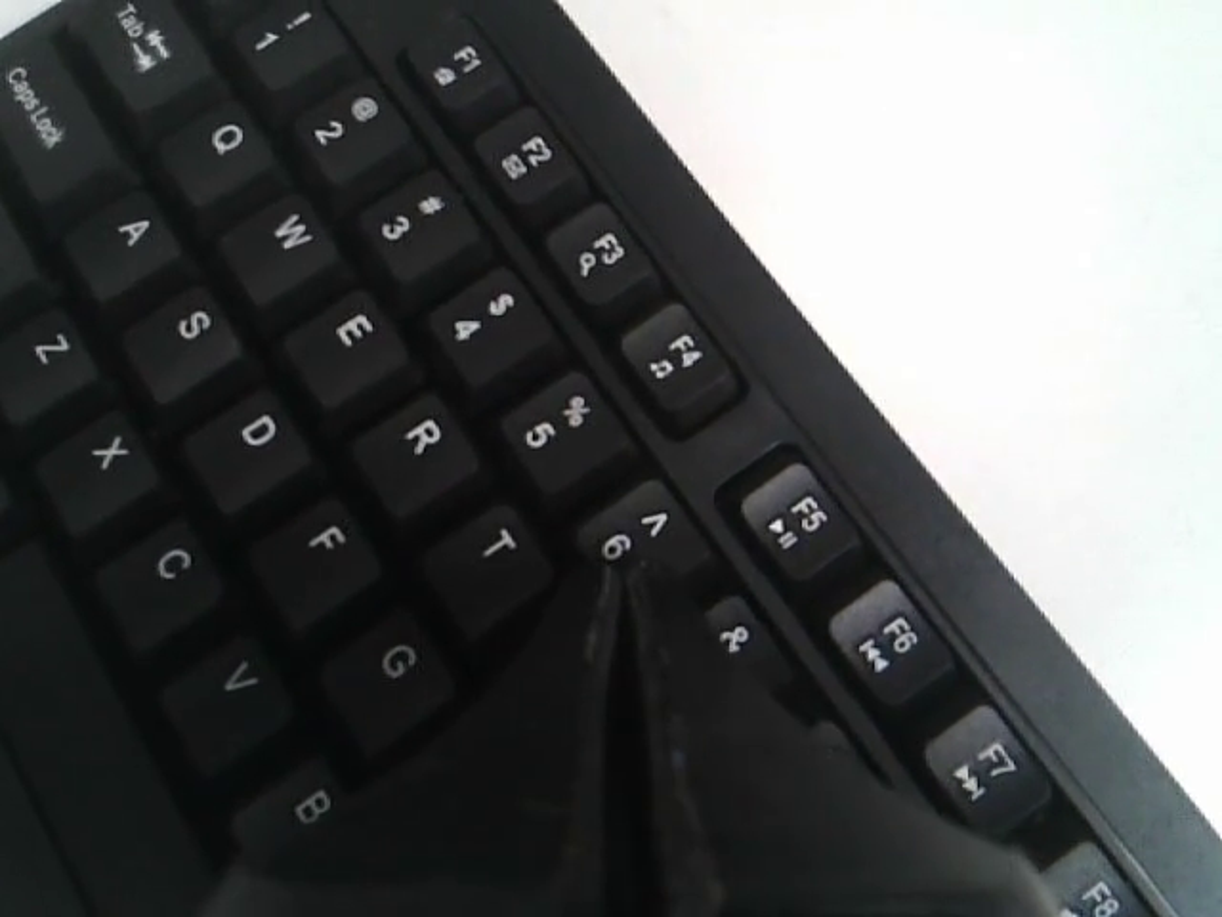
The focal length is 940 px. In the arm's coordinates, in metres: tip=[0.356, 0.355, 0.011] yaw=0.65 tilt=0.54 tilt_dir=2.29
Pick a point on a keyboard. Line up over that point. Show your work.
Keyboard: at (384, 333)
Where the gripper would land: (621, 680)
Offset right in the image ≈ -0.035 m
Offset up in the image ≈ 0.048 m
Image right, in the arm's axes = (cos(yaw), sin(yaw)) = (cos(0.65), sin(0.65)) = (0.796, 0.605)
Image up, in the arm's axes = (-sin(yaw), cos(yaw)) = (-0.605, 0.796)
Move = offset right · image right + offset up · image up = -0.035 · (0.796, 0.605) + 0.048 · (-0.605, 0.796) = (-0.057, 0.017) m
Target = tip + move = (0.356, 0.355) + (-0.057, 0.017) = (0.299, 0.372) m
Length of the move = √((-0.057)² + 0.017²) = 0.059 m
Already lined up (within 0.02 m)? 0.059 ≥ 0.02, so no
